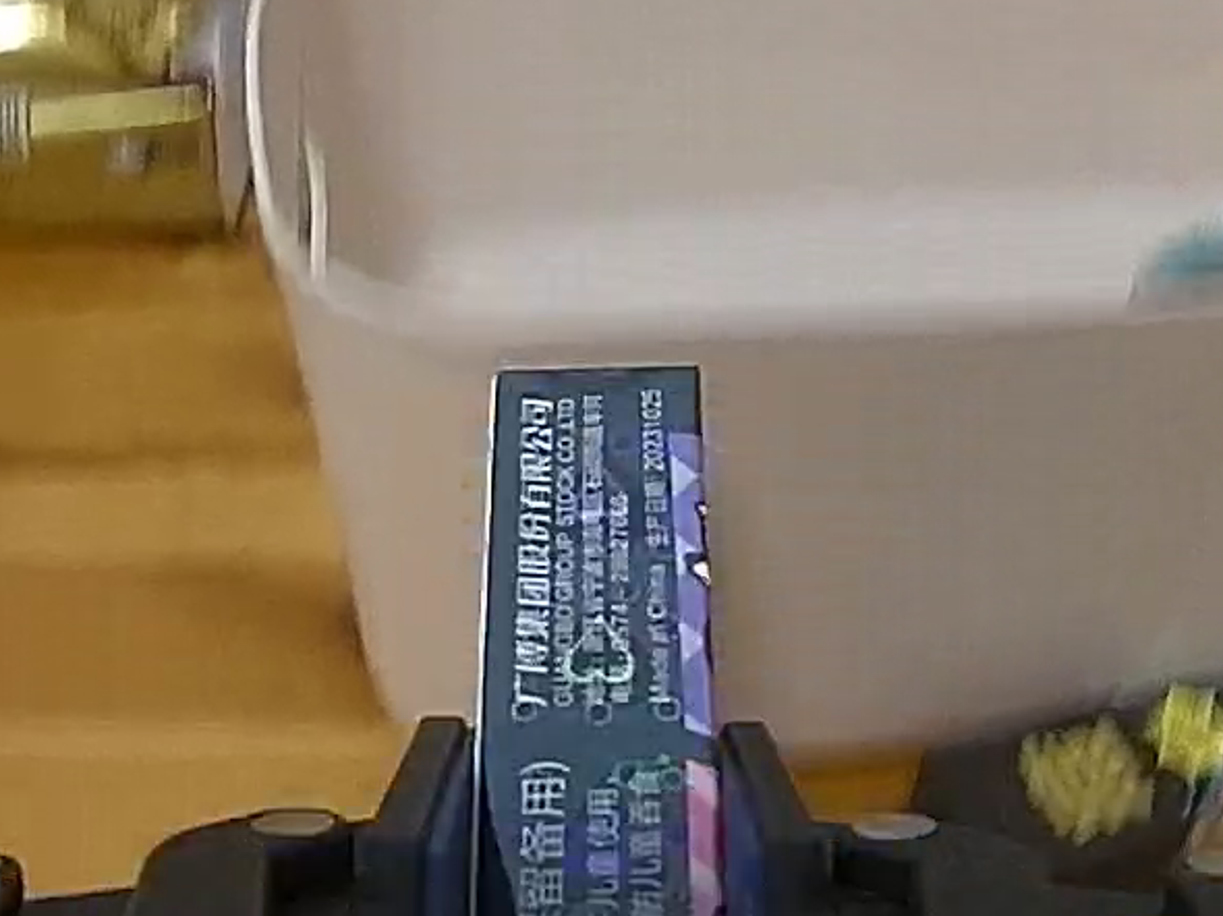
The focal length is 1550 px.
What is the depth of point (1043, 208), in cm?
44.0
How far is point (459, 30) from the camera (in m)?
0.384
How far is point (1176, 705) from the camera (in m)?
0.276
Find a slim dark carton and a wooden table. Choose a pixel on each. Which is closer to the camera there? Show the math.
Slim dark carton: pixel (591, 610), depth ≈ 15.1 cm
Wooden table: pixel (17, 485), depth ≈ 35.9 cm
Compare the depths: 15.1 < 35.9
Answer: slim dark carton
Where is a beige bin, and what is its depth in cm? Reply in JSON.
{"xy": [1012, 465], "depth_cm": 23.2}
